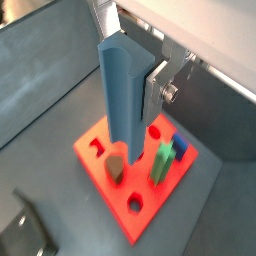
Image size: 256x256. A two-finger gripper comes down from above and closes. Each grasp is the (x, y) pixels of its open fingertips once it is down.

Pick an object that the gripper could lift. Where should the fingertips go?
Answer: [[100, 172], [128, 168]]

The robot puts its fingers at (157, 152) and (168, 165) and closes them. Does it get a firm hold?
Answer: No

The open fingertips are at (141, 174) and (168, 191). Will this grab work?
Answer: No

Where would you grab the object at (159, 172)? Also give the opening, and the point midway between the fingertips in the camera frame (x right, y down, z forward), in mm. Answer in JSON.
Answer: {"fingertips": [[150, 153], [175, 169]], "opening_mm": 54, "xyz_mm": [76, 50, 314]}

